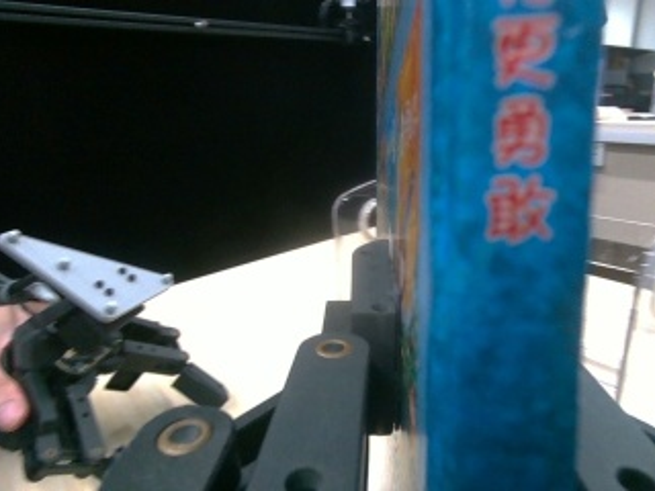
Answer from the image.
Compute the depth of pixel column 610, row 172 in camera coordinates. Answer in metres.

1.42 metres.

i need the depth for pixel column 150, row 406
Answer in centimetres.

37 centimetres.

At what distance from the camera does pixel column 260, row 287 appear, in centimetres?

57 centimetres.

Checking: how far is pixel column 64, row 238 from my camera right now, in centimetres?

109 centimetres.

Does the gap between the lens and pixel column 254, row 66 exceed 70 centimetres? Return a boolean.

True

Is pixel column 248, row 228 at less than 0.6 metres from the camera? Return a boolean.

False

